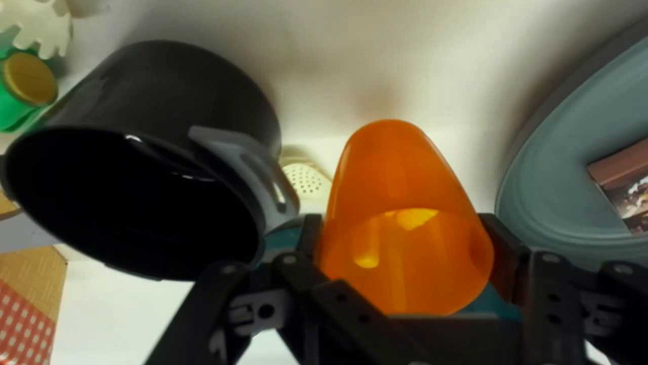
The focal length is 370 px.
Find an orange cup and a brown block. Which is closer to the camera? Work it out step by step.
Orange cup: at (389, 167), depth ≈ 15.0 cm
Brown block: at (622, 175), depth ≈ 22.9 cm
Comparison: 15.0 < 22.9
Closer to the camera: orange cup
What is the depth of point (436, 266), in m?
0.163
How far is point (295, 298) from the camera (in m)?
0.106
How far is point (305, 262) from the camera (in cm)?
11.8
